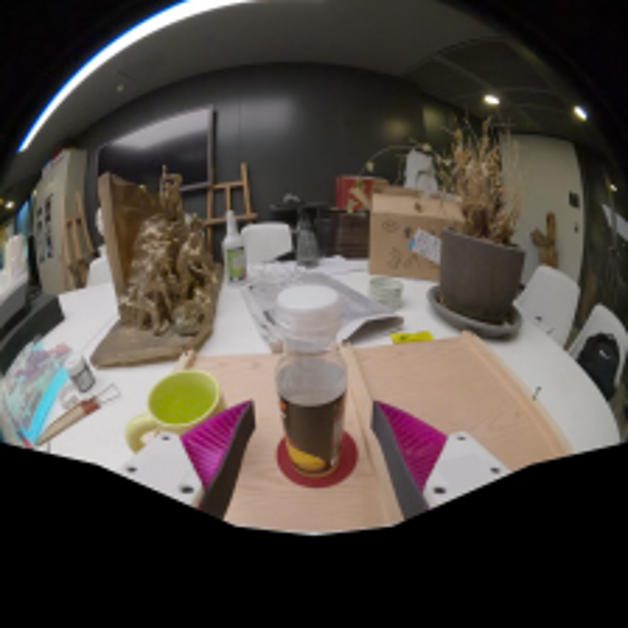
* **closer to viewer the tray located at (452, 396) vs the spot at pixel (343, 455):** the spot at pixel (343, 455)
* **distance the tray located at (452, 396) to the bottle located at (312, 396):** 262 millimetres
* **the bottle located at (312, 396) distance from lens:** 154 millimetres
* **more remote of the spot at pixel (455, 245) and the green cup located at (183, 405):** the spot at pixel (455, 245)
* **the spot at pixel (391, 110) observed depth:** 1865 millimetres
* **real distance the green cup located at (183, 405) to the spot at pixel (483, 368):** 461 millimetres
